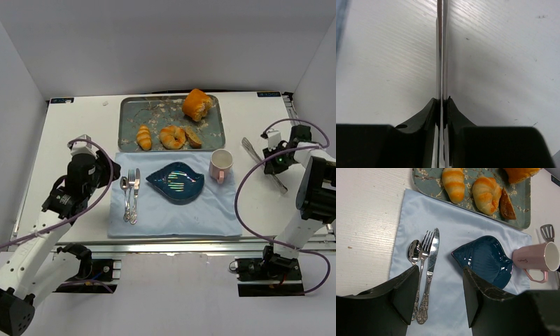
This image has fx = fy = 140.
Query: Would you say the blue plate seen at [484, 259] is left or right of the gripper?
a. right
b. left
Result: a.
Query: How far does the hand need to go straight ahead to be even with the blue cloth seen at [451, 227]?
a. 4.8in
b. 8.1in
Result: b.
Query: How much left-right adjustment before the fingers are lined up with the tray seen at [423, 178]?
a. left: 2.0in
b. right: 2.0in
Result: a.
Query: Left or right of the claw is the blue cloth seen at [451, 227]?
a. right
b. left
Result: a.
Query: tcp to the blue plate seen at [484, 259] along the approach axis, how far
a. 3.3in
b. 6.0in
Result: b.
